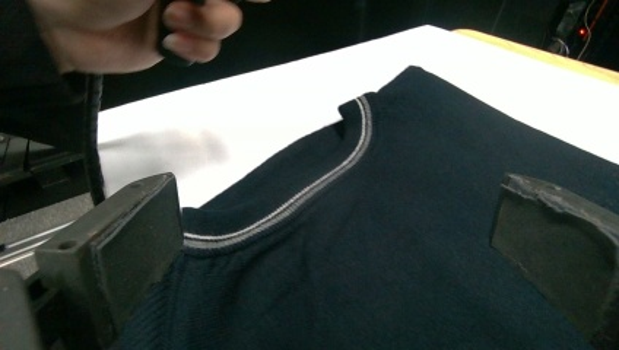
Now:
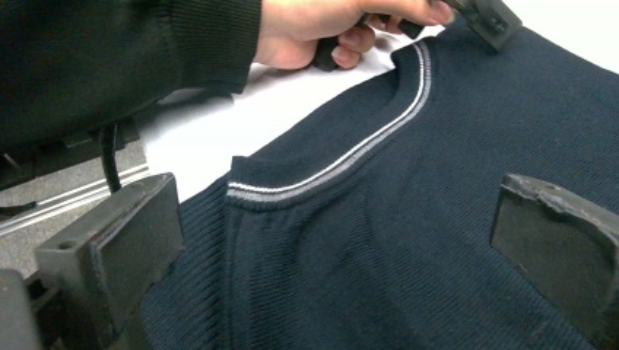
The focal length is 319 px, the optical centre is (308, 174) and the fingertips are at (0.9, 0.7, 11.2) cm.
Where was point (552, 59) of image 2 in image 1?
[476, 111]
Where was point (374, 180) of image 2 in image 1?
[312, 225]
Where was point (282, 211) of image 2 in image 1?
[224, 256]
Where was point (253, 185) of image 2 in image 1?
[199, 234]
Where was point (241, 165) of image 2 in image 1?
[189, 216]
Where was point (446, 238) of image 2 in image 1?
[370, 277]
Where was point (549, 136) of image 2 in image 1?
[469, 180]
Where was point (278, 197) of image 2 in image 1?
[221, 244]
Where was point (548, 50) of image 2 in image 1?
[472, 103]
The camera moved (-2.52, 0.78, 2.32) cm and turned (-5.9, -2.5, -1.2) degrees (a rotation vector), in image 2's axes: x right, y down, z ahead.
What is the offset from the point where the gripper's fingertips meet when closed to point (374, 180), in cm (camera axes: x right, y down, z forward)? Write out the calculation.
Match in image 1: (312, 225)
Lens distortion: small
Corrected for the turn = (312, 225) rotated by (5.9, 2.5, 1.2) degrees = (325, 192)
Shift in x = 325 - 374 = -49 px
Pixels from centre = 325 - 308 = 17 px
Depth = (focal length * move right - pixels from centre * move ahead) / shift = (319 * (-2.52) - 17 * 2.32) / (-49) = (-803.88 - 39.44) / (-49) = -843.32 / (-49) = 17.2 cm
Right of the camera = (x - centre x) * depth / focal length = (374 - 308) * 17.2 / 319 = 3.6 cm
Down from the camera = (y - centre y) * depth / focal length = (180 - 174) * 17.2 / 319 = 0.3 cm
Offset = (right, down, depth) - fingertips = (3.6, 0.3, 17.2) - (0.9, 0.7, 11.2) = (2.7, -0.4, 6.0) cm
Between the fingers? no
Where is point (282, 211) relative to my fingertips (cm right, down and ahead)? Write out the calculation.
Match in image 1: (224, 256)
Lens distortion: small
Corrected for the turn = (224, 256) rotated by (5.9, 2.5, 1.2) degrees = (239, 220)
Shift in x = 239 - 282 = -43 px
Pixels from centre = 239 - 308 = -69 px
Depth = (focal length * move right - pixels from centre * move ahead) / shift = (319 * (-2.52) - (-69) * 2.32) / (-43) = (-803.88 - (-160.08)) / (-43) = -643.8 / (-43) = 15.0 cm
Right of the camera = (x - centre x) * depth / focal length = (282 - 308) * 15.0 / 319 = -1.2 cm
Down from the camera = (y - centre y) * depth / focal length = (211 - 174) * 15.0 / 319 = 1.7 cm
Offset = (right, down, depth) - fingertips = (-1.2, 1.7, 15.0) - (0.9, 0.7, 11.2) = (-2.1, 1.0, 3.8) cm
Between the fingers? no
